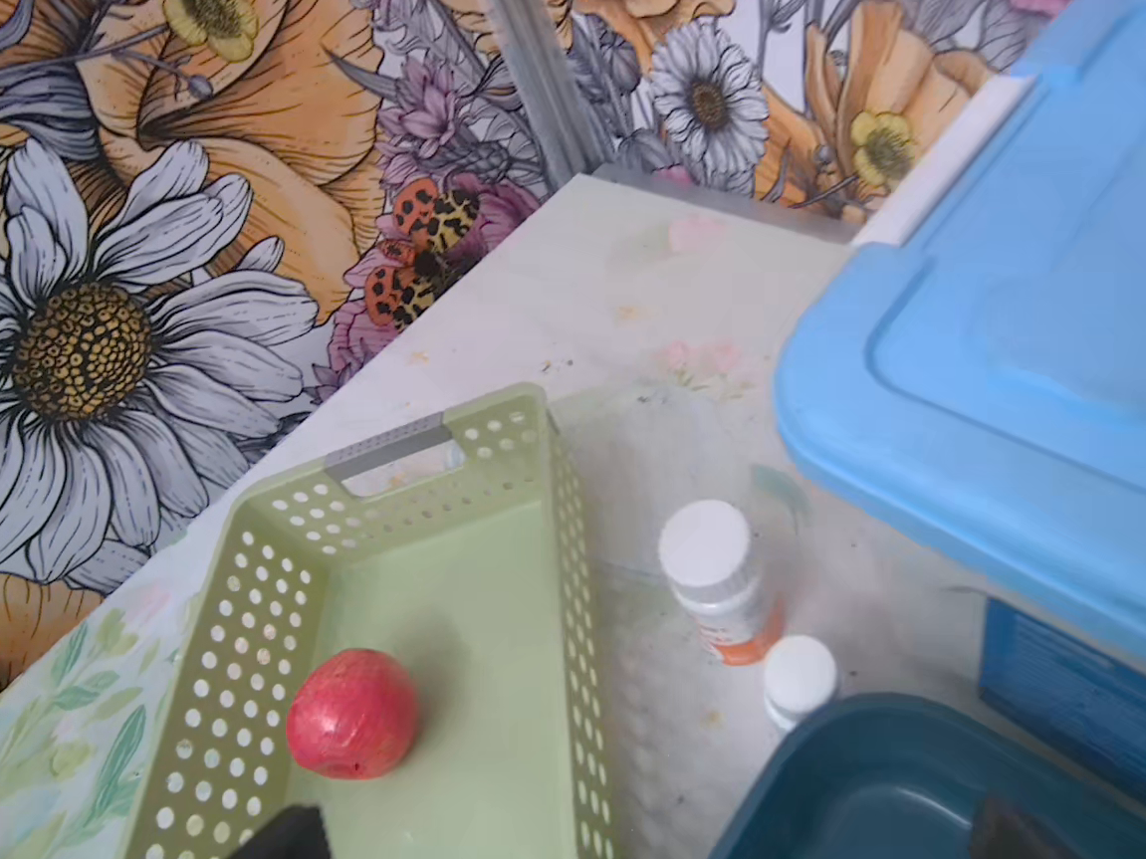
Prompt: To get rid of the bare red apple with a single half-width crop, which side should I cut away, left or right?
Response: left

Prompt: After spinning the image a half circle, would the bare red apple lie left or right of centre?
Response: right

